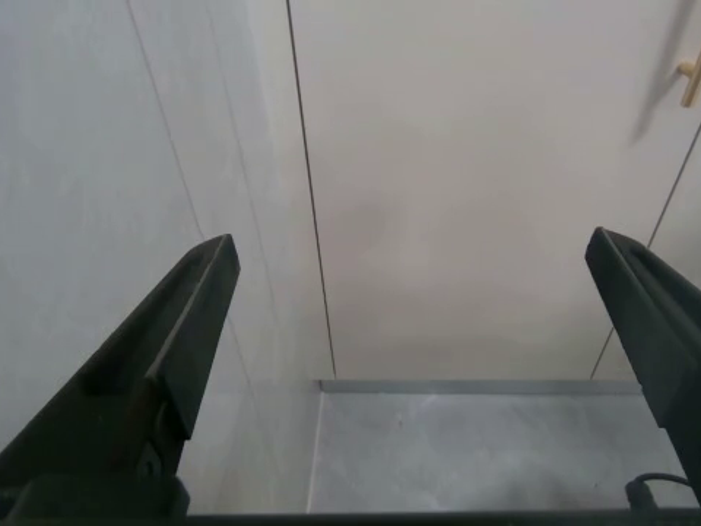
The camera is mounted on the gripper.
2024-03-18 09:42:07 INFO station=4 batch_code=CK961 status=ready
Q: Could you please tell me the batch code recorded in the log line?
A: CK961
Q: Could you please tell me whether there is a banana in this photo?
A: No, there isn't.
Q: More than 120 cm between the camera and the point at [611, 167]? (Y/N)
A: N
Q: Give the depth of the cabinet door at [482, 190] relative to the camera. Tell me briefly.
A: That's 55.3 cm.
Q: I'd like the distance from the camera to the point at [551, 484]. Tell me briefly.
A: That's 73.0 cm.
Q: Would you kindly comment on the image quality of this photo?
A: The image is rather soft, with little fine detail.
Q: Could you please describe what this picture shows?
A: Two dark gripper fingers frame a view of pale, flat door-like panels, a light wall on the left and a grey surface below.
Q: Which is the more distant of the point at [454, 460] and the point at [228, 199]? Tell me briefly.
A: The point at [454, 460], I'd say.
